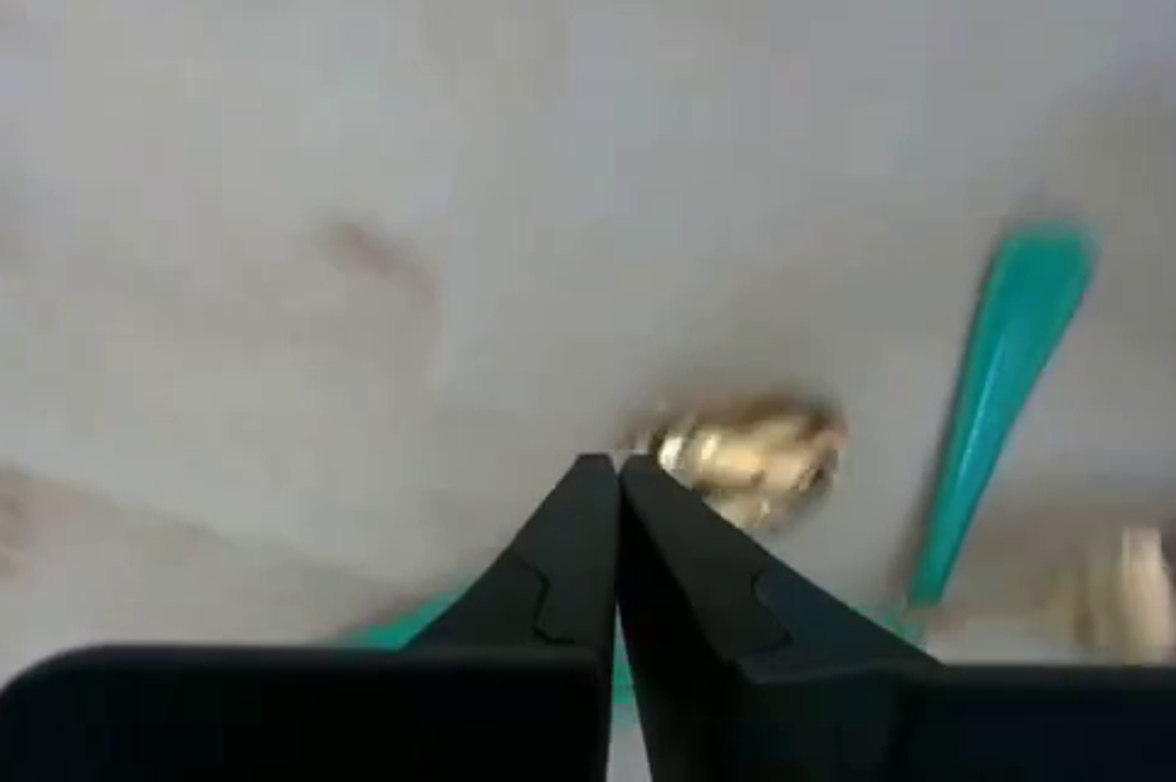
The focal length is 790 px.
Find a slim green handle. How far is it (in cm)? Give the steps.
Pixel: (1042, 265)
Edge pixels: (909, 601), (1061, 222)
Size in pixels = √((1061 - 909)² + (601 - 222)²) = 408 px
True size ≈ 9.4 cm
Distance = focal length · true size / size in pixels = 790 · 9.4 / 408 = 18.2 cm
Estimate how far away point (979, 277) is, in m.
0.179
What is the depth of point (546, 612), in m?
0.062
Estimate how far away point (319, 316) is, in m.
0.186
